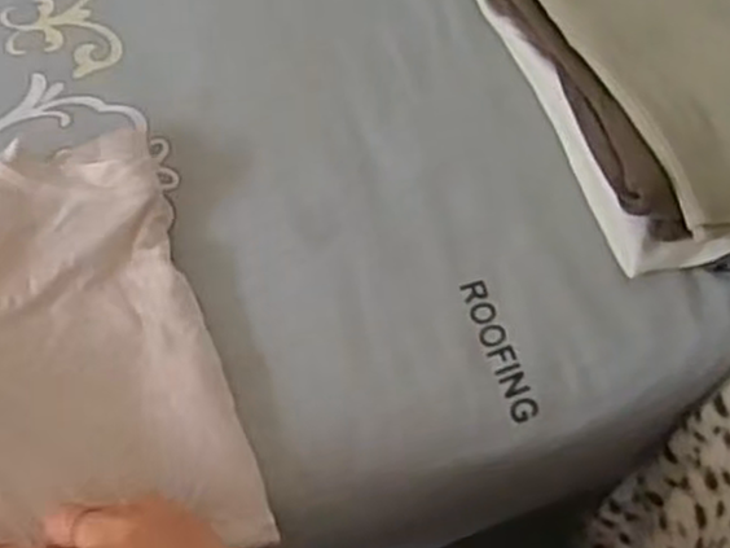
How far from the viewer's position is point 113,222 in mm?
561

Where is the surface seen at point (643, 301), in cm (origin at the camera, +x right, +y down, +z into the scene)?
(16.5, 1.4, 58.0)

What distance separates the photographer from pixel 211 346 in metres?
0.553

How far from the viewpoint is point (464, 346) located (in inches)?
22.48

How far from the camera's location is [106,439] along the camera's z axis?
0.528 meters

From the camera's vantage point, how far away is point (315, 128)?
24.53 inches

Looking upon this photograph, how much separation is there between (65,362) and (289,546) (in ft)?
0.525

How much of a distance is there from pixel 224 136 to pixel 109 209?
9.7 centimetres

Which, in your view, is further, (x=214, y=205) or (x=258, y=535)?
(x=214, y=205)

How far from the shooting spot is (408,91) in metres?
0.639

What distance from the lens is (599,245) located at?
0.592 meters

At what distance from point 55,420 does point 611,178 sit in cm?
34.4

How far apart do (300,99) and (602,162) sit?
0.199 metres

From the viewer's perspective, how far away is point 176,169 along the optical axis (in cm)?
61.6

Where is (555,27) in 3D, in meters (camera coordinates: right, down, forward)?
(0.124, -0.160, 0.611)

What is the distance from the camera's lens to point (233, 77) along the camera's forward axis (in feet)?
2.084

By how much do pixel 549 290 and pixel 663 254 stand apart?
0.070 meters

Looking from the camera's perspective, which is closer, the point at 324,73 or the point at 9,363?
the point at 9,363

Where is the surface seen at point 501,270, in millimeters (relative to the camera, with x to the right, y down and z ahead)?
(82, -4, 589)

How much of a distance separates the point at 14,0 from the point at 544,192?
39.6cm
